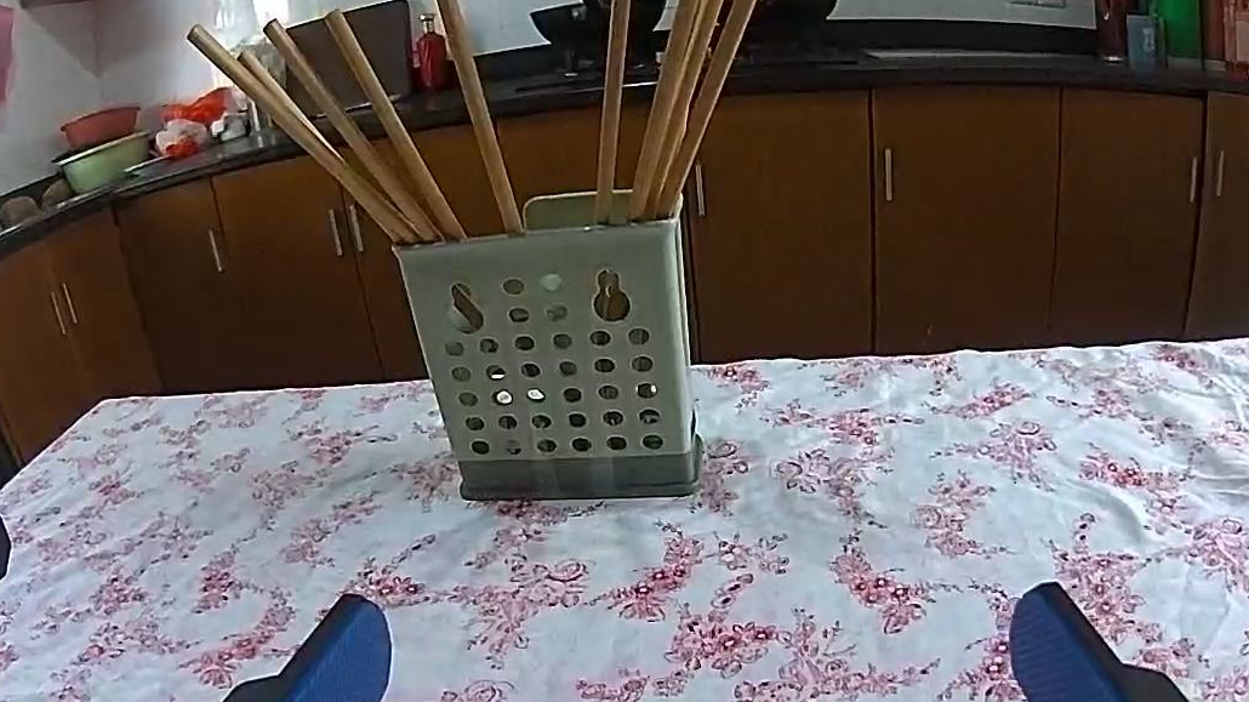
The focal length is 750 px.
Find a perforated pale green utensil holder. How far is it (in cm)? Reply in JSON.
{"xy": [552, 335], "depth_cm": 33.4}
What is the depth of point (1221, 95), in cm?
126.3
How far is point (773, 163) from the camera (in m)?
1.41
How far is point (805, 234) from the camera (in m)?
1.47
